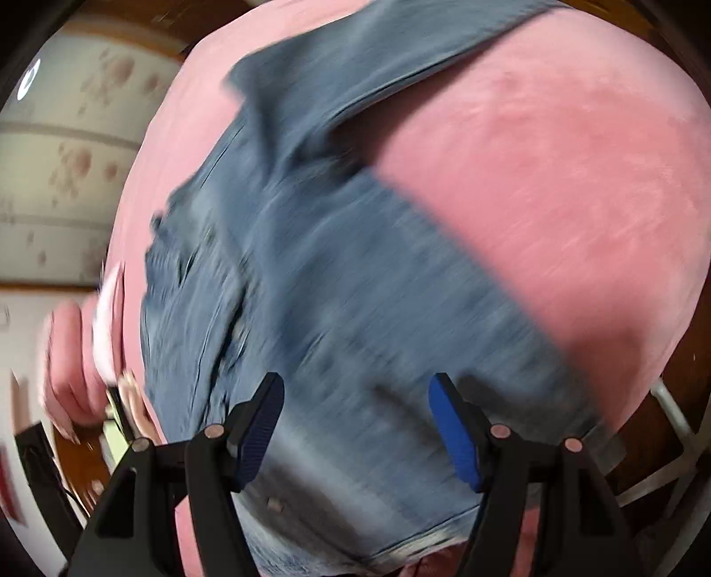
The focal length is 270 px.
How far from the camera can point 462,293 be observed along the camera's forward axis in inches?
5.43

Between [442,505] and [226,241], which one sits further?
[226,241]

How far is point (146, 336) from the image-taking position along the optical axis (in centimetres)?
40.0

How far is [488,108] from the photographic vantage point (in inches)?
4.90

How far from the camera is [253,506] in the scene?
227 mm

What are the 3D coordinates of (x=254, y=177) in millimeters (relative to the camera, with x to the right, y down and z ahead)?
(-96, -119, 220)

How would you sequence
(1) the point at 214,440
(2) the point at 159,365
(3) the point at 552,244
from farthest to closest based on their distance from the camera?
(2) the point at 159,365
(3) the point at 552,244
(1) the point at 214,440

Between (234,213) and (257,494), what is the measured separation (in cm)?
29.1

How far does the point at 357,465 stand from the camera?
0.17 metres

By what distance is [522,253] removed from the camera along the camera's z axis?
0.415ft

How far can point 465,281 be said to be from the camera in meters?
0.14

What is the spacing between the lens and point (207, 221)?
27.9cm

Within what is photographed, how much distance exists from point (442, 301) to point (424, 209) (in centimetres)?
5.6

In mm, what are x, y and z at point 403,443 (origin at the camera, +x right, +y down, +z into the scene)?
(28, 86, 154)

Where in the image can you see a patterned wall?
(67, 178)

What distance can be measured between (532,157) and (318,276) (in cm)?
15.3

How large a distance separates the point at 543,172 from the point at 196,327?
35.6 centimetres

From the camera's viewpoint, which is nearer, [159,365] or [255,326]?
[255,326]
